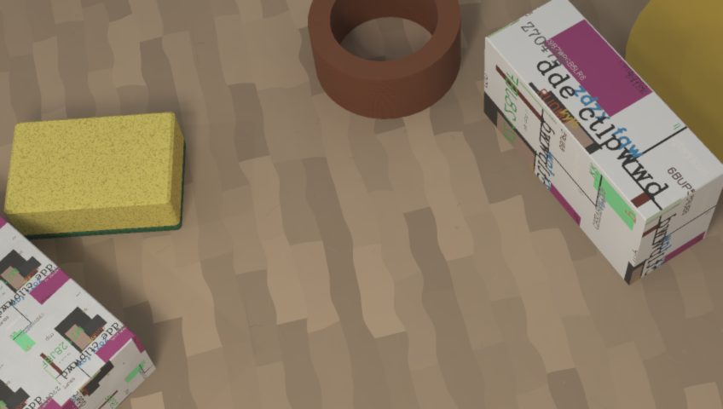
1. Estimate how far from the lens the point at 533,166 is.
32.6 inches
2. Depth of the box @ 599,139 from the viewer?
29.1 inches
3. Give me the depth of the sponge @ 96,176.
31.9 inches
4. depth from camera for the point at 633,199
28.2 inches
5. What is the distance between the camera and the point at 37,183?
31.9 inches
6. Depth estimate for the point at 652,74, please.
33.4 inches
